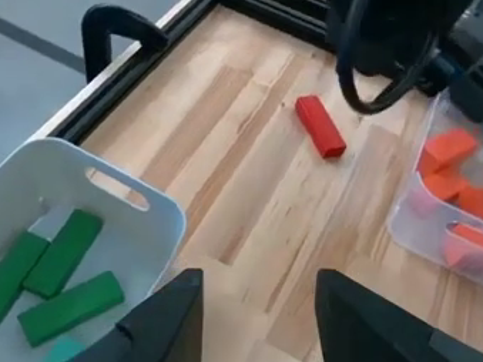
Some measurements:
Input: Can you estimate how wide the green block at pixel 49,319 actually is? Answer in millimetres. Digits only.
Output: 27
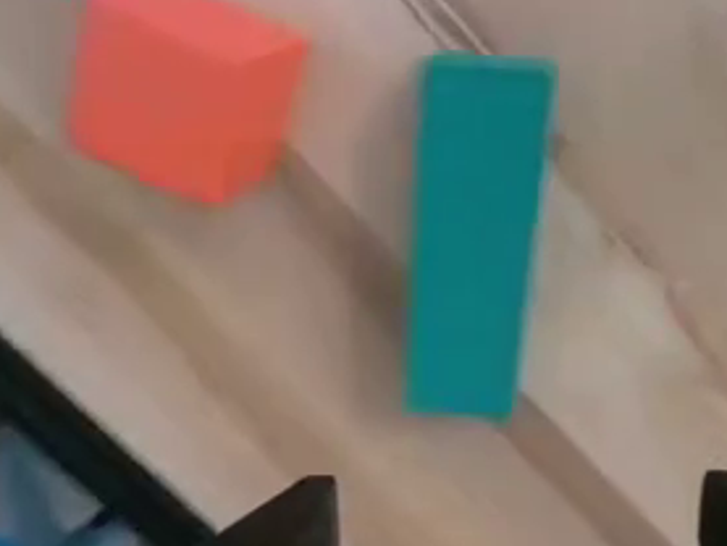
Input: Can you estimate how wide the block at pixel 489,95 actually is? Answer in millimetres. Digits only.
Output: 24
